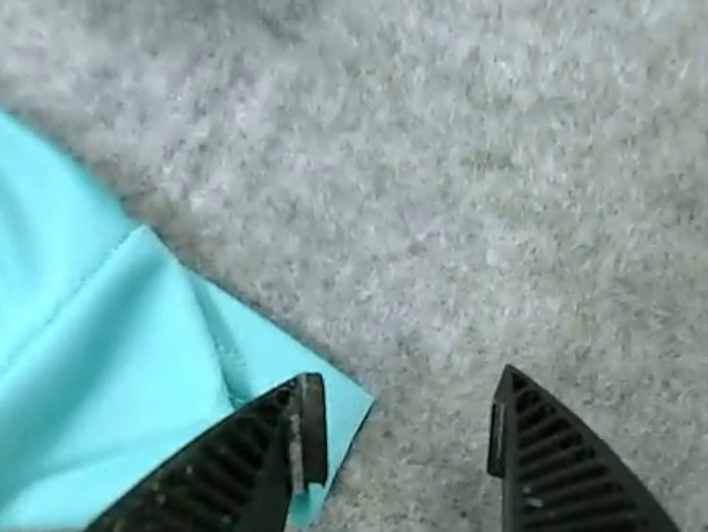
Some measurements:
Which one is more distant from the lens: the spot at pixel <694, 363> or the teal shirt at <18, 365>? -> the spot at pixel <694, 363>
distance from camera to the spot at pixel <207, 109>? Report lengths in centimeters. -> 15.6 centimeters
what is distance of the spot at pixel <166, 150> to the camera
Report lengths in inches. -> 6.1 inches
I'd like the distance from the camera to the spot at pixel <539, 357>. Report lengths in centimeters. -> 16.3 centimeters
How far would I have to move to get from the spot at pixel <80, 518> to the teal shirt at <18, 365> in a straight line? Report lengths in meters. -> 0.033 meters
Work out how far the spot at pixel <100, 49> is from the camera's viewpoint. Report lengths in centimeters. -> 15.4 centimeters
